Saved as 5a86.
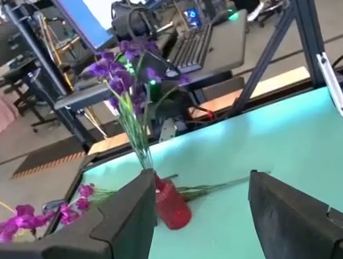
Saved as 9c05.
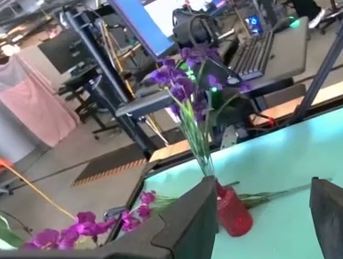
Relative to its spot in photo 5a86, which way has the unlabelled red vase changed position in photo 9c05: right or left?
right
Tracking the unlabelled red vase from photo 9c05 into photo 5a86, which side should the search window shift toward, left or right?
left
